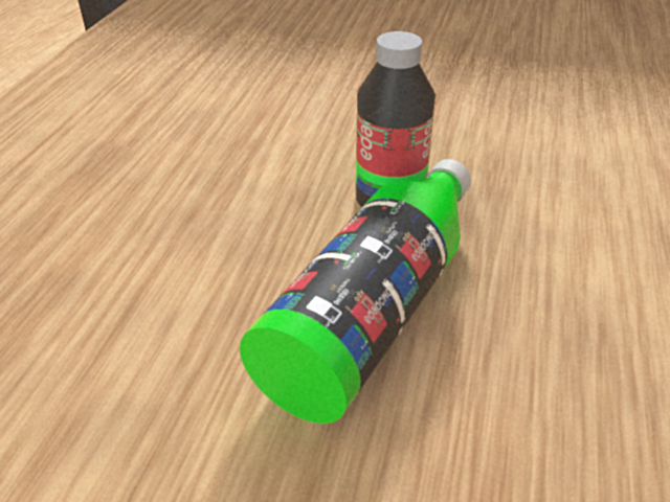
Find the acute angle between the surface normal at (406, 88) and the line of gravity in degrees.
60
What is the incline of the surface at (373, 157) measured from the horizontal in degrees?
90
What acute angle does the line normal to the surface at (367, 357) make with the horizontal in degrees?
15
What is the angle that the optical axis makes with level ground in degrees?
40
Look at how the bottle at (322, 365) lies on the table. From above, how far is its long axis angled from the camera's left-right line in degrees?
60
